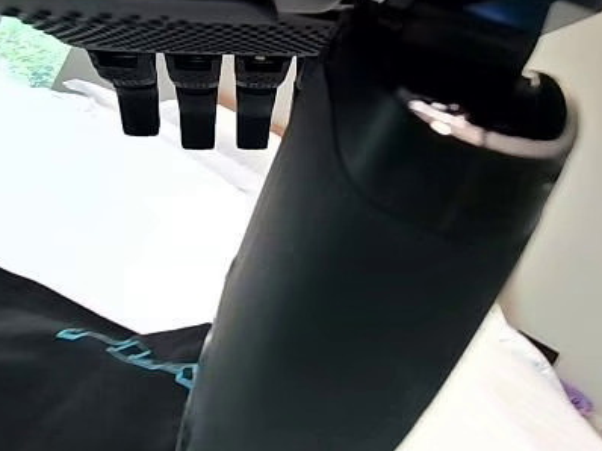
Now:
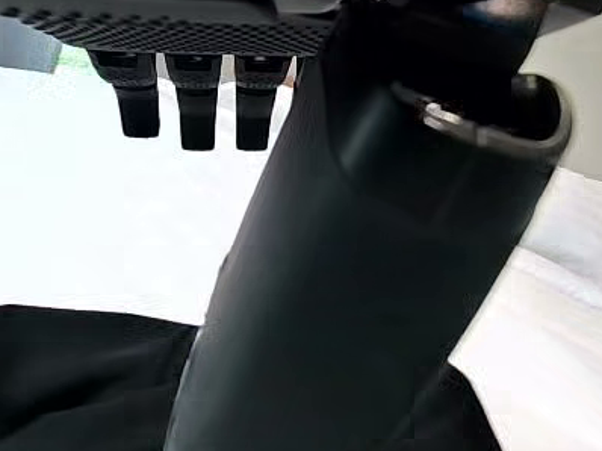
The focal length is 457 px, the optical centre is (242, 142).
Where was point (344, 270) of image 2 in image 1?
on the gripper
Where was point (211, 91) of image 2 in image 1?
on the gripper
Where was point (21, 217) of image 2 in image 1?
[40, 261]
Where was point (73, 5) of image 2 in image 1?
on the gripper
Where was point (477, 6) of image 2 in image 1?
on the gripper
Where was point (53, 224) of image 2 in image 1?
[67, 268]
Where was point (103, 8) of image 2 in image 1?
on the gripper
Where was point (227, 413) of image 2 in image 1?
on the gripper
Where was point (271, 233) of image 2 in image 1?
on the gripper
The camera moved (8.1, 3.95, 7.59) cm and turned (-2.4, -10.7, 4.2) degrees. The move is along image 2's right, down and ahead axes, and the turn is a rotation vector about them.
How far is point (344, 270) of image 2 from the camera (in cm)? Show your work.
In image 1: it moves with the camera, so can't triangulate
Estimated depth ≈ 5.9 cm
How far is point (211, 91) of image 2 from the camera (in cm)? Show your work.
In image 1: it moves with the camera, so can't triangulate
Estimated depth ≈ 15.1 cm
